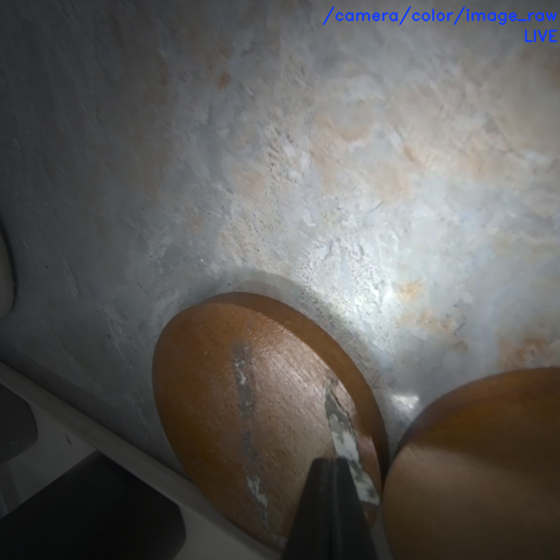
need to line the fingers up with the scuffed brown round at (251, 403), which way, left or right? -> Left.
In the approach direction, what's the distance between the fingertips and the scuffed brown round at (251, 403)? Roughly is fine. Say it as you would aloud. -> Three centimetres.
